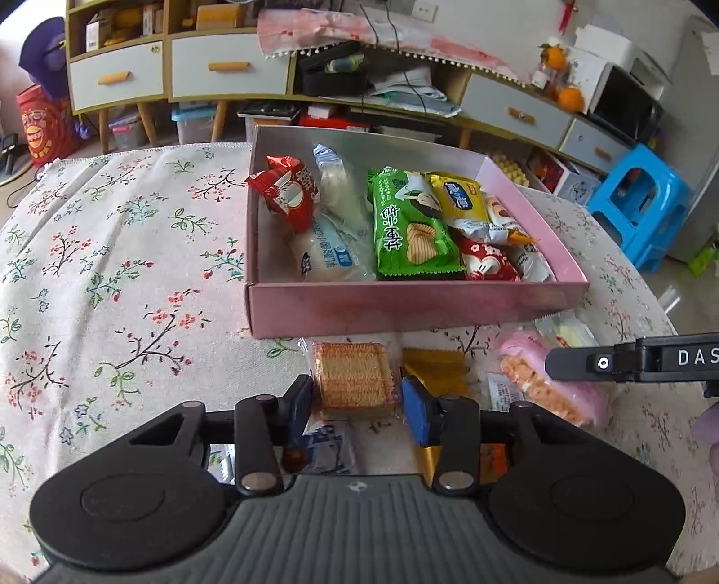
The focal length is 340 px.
Pixel <532, 250> appears at a camera distance of 25.3 cm.
From where the picture was taken, pixel <461, 301> is about 19.5 cm away.
distance from pixel <532, 250> to pixel <77, 380> is roughly 34.2 cm
As the crow flies, pixel <290, 58> to pixel <565, 69> is 103.9 cm.
The distance between the lens and pixel <126, 270> is 19.4 cm.
